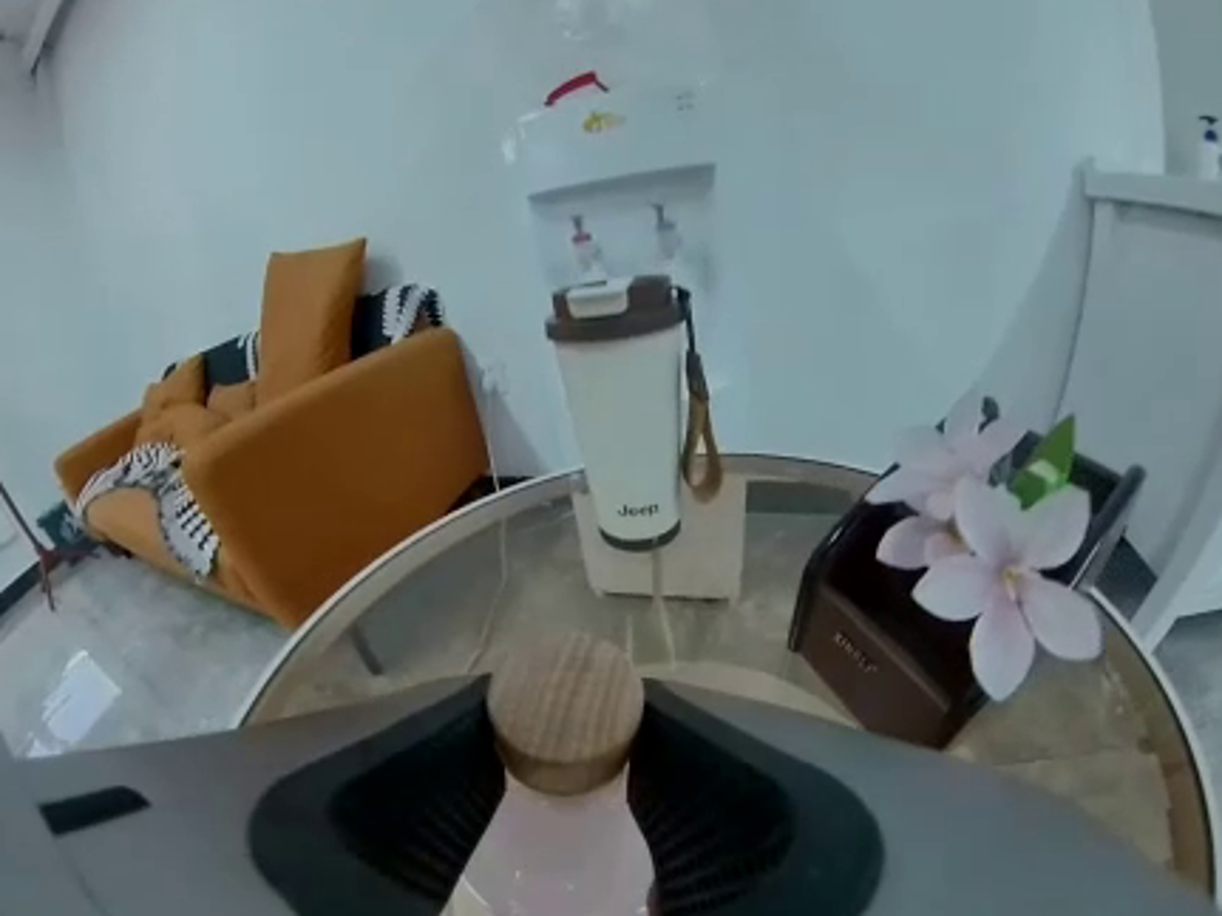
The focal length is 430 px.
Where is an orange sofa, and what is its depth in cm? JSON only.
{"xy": [290, 446], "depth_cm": 61.3}
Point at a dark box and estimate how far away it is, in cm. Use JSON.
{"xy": [894, 633], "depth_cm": 15.0}
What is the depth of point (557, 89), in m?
0.485
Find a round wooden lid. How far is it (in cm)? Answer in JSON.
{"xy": [568, 710], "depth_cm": 9.0}
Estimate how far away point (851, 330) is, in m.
0.736
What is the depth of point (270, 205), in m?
0.936
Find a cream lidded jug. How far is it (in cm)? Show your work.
Position in the image: (622, 432)
Opposite edges: (570, 416), (686, 410)
Span in the image = sqrt((686 - 570)^2 + (416 - 410)^2) = 116 px
Real span: about 7.4 cm
Distance from the camera = focal length * real span / span in the image = 430 * 7.4 / 116 = 27.4 cm
